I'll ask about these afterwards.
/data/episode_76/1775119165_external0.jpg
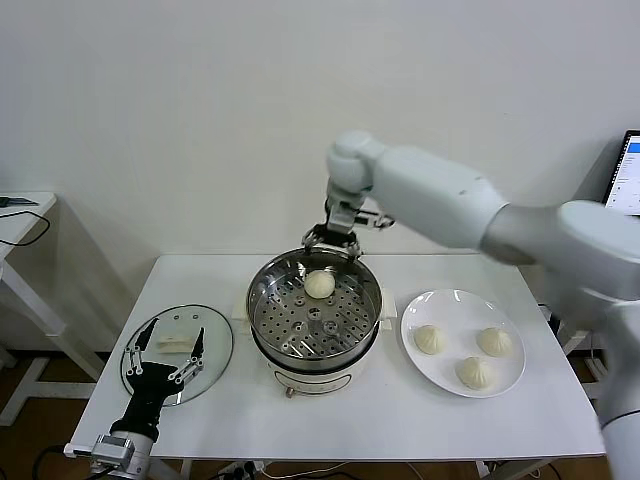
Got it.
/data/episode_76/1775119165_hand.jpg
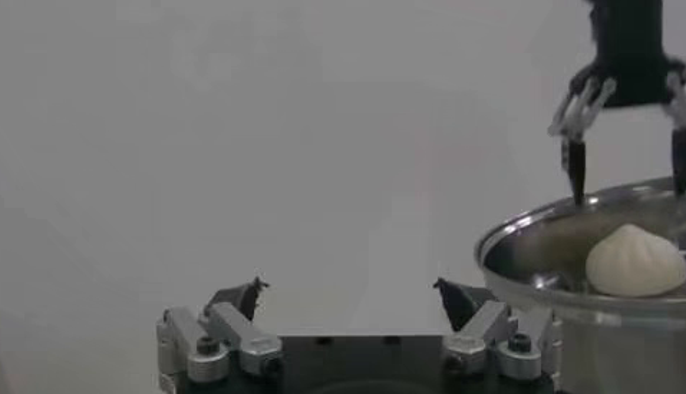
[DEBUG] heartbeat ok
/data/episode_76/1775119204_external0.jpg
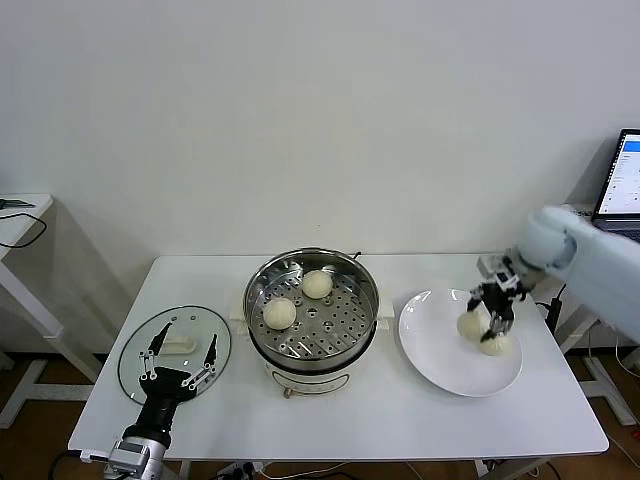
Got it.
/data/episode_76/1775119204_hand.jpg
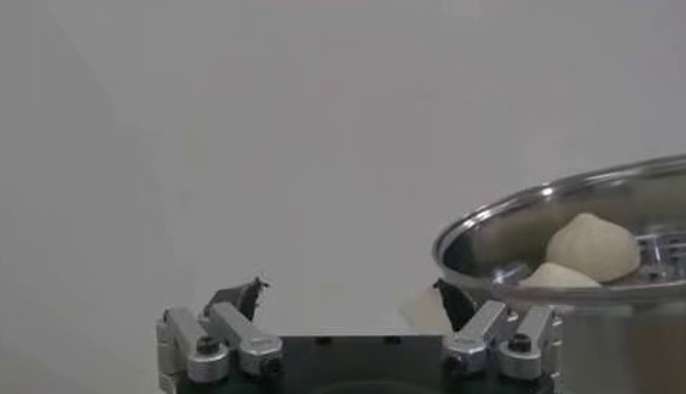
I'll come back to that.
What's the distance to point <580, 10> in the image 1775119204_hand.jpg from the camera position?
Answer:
Approx. 61.8 centimetres
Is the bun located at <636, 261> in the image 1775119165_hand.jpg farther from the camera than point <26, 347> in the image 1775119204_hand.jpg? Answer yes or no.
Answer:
No
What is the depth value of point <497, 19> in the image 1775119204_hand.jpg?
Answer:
Approx. 60.6 centimetres
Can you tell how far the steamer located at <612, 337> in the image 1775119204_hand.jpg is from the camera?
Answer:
Approx. 25.3 centimetres
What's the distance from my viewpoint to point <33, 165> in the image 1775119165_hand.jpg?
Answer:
Approx. 59.1 centimetres
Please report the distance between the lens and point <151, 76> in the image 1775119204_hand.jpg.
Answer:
Approx. 57.7 centimetres
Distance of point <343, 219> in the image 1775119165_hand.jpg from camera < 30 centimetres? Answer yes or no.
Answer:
No
